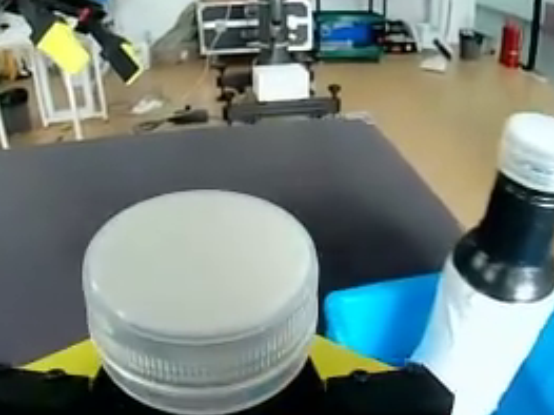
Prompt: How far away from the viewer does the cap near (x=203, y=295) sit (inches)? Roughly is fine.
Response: 3 in.

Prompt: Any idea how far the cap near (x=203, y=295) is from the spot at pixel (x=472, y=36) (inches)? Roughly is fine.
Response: 179 in.

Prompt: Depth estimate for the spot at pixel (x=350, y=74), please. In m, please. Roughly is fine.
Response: 3.50 m.

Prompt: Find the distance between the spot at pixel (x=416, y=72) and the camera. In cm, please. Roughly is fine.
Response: 359 cm.

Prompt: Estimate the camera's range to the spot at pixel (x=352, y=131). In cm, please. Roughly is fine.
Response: 66 cm.

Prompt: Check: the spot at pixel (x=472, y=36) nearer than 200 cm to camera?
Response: No.

